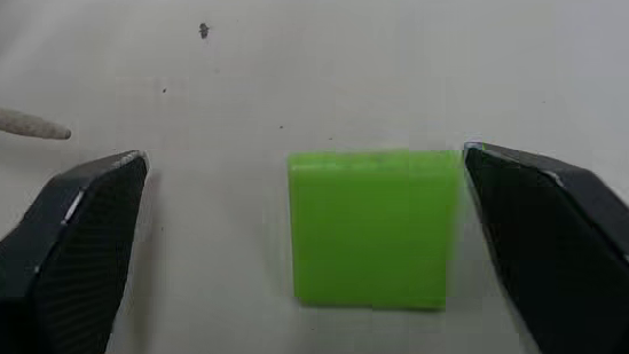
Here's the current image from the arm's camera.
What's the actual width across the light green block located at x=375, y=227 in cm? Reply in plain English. I'd put it at 2.9cm.
